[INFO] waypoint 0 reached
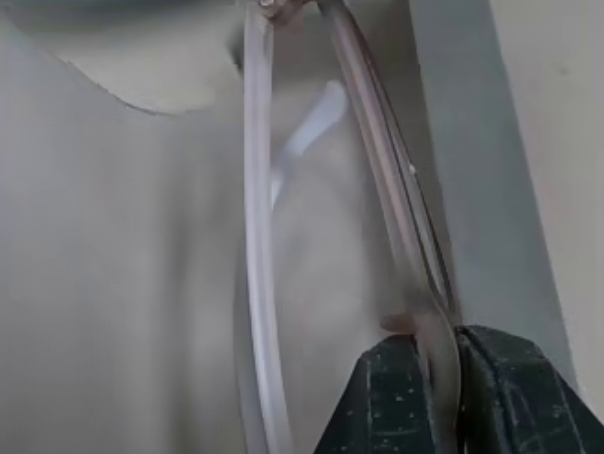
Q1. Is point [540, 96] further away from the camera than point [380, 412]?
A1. Yes.

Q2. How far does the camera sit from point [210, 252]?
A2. 0.150 metres.

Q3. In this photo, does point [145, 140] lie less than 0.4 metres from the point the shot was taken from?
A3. Yes.

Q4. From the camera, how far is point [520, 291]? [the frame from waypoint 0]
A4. 0.112 metres.

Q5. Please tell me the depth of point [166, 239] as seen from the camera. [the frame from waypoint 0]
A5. 0.151 metres.

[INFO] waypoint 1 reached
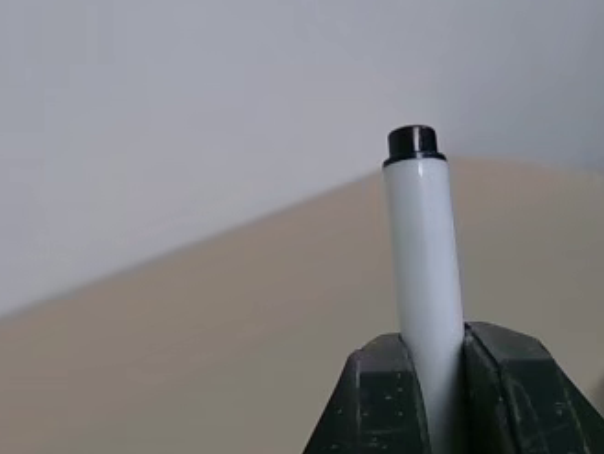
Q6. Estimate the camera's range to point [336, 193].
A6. 0.662 metres.

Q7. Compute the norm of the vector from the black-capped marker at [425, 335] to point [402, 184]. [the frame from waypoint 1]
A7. 0.020 metres.

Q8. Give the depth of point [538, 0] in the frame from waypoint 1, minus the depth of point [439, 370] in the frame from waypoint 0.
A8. 0.771 metres.

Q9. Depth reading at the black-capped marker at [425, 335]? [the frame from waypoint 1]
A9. 0.088 metres.

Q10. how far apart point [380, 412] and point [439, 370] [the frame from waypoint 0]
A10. 0.018 metres.

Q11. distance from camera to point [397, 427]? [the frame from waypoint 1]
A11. 0.069 metres.

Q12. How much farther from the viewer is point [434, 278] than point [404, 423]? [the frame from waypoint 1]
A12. 0.021 metres.

